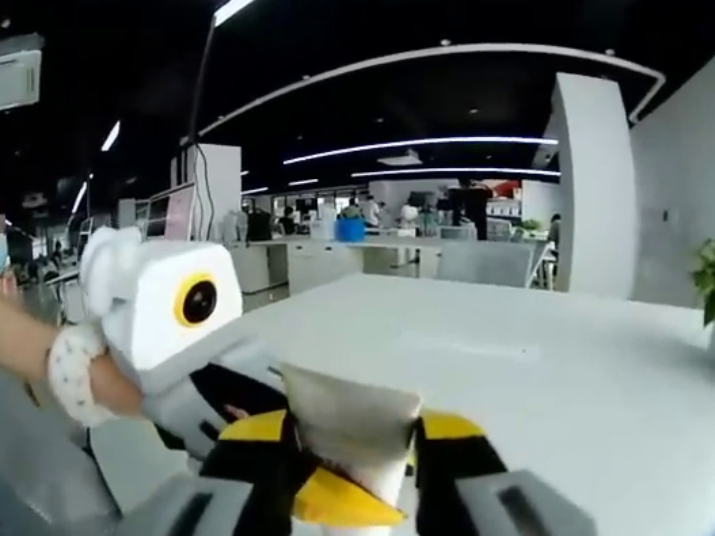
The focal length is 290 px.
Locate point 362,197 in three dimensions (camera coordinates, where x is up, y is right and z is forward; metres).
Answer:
(1.357, 0.104, 5.362)

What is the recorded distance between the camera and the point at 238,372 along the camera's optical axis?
0.14 metres

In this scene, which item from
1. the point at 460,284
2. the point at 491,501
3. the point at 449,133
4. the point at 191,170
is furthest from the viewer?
the point at 449,133

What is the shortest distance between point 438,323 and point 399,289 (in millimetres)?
354

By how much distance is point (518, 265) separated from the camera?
1.04 m

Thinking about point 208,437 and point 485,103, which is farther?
point 485,103

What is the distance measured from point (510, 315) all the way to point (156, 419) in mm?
771

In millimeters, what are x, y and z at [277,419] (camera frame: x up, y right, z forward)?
(-55, -29, 91)

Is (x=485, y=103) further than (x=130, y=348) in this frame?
Yes

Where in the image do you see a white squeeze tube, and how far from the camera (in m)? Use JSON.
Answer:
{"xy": [349, 436], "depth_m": 0.097}

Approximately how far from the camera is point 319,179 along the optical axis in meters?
5.38

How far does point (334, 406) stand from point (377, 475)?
0.121 ft

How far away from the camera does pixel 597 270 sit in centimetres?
187.3

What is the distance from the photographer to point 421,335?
23.12 inches

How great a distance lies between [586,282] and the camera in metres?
1.95

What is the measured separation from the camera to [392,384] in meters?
0.41

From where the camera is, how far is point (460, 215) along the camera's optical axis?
342.8cm

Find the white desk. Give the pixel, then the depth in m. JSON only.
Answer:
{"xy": [578, 369], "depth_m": 0.373}

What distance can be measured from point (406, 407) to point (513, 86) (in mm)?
3614
